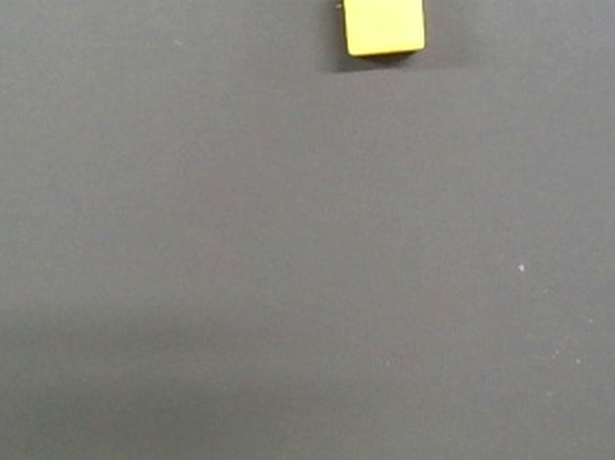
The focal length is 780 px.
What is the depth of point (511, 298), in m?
0.586
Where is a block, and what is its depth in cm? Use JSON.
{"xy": [380, 3], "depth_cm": 50.7}
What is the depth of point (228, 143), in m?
0.574
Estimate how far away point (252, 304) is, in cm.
59.5
